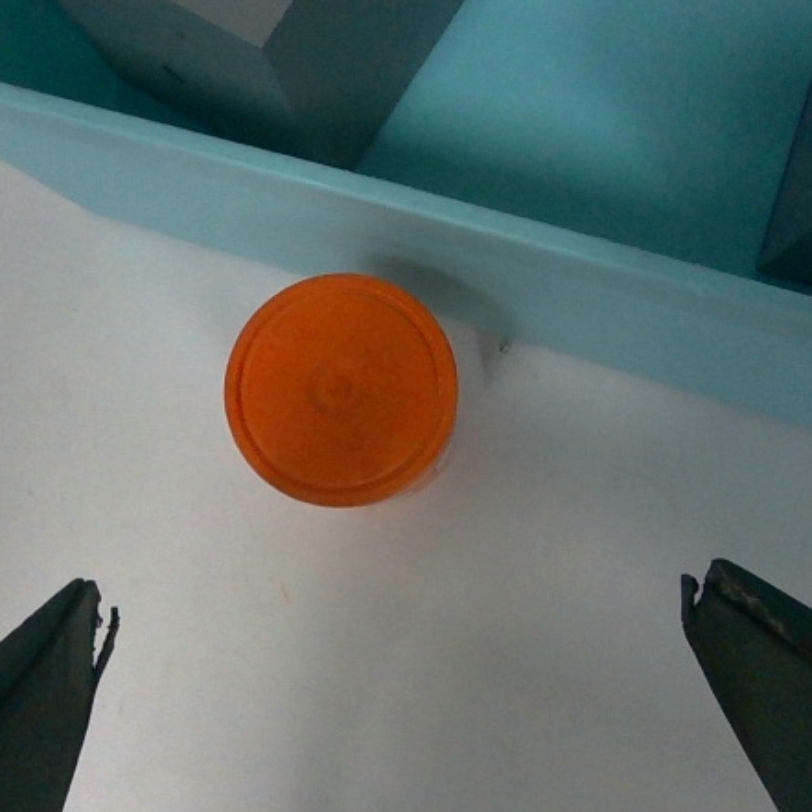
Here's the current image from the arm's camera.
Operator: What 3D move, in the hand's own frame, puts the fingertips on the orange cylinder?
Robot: That's 2 millimeters left, 4 millimeters up and 50 millimeters forward.
